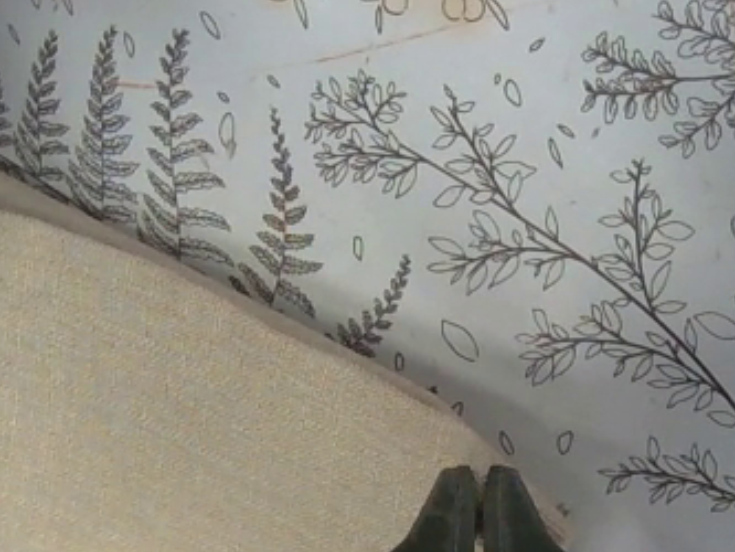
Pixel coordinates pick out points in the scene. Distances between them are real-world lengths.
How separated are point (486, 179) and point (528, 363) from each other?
0.123 ft

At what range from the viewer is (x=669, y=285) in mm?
158

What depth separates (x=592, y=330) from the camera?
16.6cm

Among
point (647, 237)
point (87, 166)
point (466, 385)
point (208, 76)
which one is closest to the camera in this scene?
point (647, 237)

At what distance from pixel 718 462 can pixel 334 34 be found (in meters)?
0.115

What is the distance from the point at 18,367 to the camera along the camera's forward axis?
0.734 ft

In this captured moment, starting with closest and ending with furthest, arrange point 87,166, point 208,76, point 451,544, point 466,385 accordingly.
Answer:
point 451,544, point 466,385, point 208,76, point 87,166

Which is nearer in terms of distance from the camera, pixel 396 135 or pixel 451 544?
pixel 451 544

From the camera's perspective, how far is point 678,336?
6.22 inches

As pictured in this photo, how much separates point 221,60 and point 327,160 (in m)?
0.033

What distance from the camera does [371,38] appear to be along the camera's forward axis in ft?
0.595

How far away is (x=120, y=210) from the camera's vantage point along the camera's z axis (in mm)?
219

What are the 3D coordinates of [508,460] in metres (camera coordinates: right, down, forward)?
(0.030, 0.039, 0.178)

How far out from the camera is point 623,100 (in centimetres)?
15.8

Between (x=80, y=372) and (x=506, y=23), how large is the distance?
12.8 centimetres

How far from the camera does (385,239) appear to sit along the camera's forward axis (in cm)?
18.6

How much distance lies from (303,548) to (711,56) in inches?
5.35

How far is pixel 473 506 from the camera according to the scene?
4.72 inches

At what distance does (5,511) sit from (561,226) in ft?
0.541

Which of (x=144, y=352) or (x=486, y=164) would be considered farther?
(x=144, y=352)

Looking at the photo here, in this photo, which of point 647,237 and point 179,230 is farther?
point 179,230

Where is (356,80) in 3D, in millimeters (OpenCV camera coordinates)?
(-2, -39, 184)

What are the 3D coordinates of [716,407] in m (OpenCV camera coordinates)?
(0.066, 0.025, 0.156)
